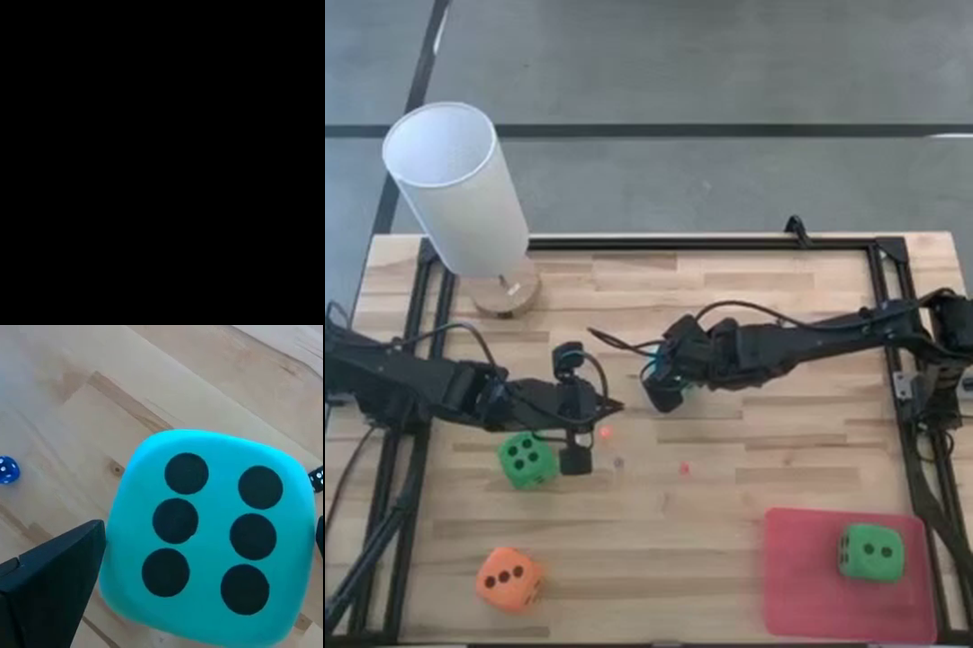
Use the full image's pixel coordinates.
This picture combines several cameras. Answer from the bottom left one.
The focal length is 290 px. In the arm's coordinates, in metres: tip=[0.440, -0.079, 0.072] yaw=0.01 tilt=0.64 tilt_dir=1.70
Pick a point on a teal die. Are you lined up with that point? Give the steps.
Teal die: at (210, 536)
Where the gripper would land if lowered straight down: (218, 535)
Gap right in the image ≈ -0.003 m
Gap up in the image ≈ -0.001 m
Image right, in the arm's axes = (cos(yaw), sin(yaw)) = (cos(0.01), sin(0.01)) = (1.000, 0.010)
Image up, in the arm's axes = (-sin(yaw), cos(yaw)) = (-0.010, 1.000)
Move = gap right × image right + gap up × image up = -0.003 × (1.000, 0.010) + (-0.001) × (-0.010, 1.000) = (-0.003, -0.001) m
New position = tip + move = (0.440, -0.079) + (-0.003, -0.001) = (0.437, -0.080) m
Distance to move = √((-0.003)² + (-0.001)²) = 0.003 m
Lined up (within 0.02 m)? 0.003 < 0.02, so yes
